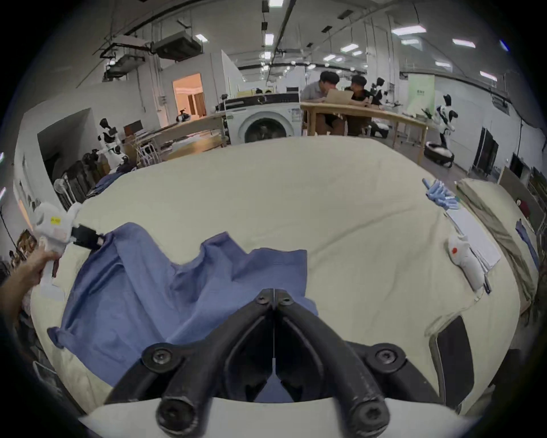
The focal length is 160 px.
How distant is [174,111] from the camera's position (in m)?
4.360

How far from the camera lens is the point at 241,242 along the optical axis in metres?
0.265

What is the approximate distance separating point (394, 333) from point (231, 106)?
141.2 cm

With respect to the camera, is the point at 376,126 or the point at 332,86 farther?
the point at 376,126

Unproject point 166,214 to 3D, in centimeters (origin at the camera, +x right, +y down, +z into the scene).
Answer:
(-26.9, -1.2, 35.1)

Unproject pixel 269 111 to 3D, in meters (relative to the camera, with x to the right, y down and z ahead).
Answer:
(-0.031, -0.819, 1.060)

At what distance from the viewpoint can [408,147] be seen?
8.645 ft

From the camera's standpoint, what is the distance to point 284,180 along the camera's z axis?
416 millimetres

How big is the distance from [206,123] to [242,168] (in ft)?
3.450

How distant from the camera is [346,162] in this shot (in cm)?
49.4

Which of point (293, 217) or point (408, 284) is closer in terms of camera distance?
point (408, 284)

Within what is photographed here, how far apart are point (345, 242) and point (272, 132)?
1.226m

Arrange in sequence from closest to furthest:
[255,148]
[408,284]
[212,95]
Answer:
[408,284]
[255,148]
[212,95]

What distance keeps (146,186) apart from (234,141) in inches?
34.04

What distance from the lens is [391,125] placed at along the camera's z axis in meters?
3.025

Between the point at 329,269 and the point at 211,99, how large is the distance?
6431mm

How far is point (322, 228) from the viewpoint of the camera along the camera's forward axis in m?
0.275

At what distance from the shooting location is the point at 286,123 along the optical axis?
114.3 centimetres

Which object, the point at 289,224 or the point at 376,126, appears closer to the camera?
the point at 289,224

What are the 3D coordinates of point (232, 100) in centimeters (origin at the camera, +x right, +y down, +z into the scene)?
(-30.9, -89.2, 98.9)

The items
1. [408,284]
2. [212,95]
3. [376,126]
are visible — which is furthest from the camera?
[212,95]

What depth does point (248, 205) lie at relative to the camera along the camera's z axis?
13.53 inches

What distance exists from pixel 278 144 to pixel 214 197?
18.74 inches
